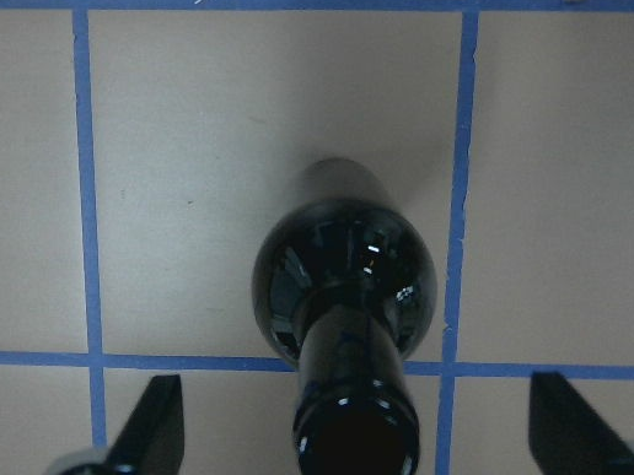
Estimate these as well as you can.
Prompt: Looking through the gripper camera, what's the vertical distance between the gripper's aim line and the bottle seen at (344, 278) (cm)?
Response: up 2.1 centimetres

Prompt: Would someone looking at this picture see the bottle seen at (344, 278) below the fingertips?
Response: no

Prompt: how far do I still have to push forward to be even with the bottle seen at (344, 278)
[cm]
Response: 3.7 centimetres

